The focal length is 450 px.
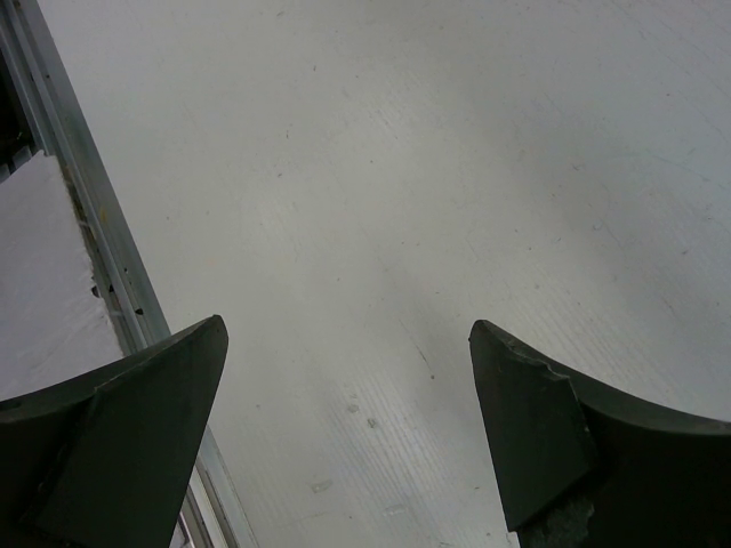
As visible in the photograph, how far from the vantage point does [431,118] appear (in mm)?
310

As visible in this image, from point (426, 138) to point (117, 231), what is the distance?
0.885 ft

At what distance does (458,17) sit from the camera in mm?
319

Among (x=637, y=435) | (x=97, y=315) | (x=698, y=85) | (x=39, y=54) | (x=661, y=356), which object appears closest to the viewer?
(x=637, y=435)

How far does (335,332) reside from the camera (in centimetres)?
30.0

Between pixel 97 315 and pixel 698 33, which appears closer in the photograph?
pixel 698 33

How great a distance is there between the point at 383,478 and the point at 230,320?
0.153 metres

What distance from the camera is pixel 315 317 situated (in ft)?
1.004

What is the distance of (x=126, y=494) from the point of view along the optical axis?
88 millimetres

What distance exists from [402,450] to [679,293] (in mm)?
181

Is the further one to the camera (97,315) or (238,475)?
(97,315)

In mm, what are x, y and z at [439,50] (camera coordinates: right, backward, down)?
(53, -319, -165)

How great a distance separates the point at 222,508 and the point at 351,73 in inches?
12.80

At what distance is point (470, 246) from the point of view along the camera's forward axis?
0.285m

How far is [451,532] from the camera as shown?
10.02 inches

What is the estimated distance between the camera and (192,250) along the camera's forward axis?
1.144 feet

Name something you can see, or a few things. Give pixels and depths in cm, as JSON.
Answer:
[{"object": "metal rail", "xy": [86, 223], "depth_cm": 39.2}]

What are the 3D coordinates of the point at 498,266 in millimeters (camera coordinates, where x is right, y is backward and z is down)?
(82, -277, -9)
